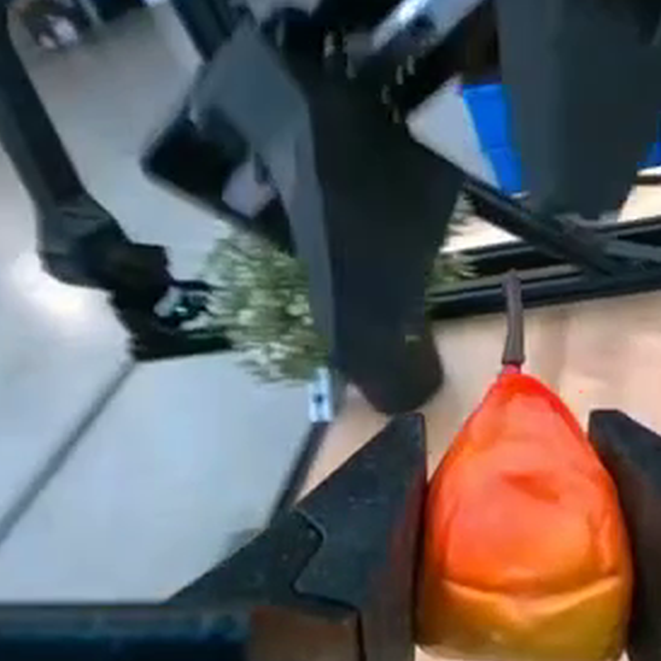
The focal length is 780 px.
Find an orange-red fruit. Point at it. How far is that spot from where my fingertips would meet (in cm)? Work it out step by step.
Where the fingertips would meet: at (503, 443), depth ~ 10.9 cm
Orange-red fruit: at (524, 519), depth ~ 8.6 cm
Forward = object depth - fingertip depth = 8.6 - 10.9 = -2.3 cm
Right of the fingertips ~ 0.0 cm
Down from the fingertips ~ 0.5 cm
Straight-line distance = sqrt(forward**2 + right**2 + down**2) = sqrt((-2.3)**2 + 0.0**2 + 0.5**2) = 2.4 cm
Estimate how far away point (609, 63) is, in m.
0.115
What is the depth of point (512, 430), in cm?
9.4
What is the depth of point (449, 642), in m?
0.085
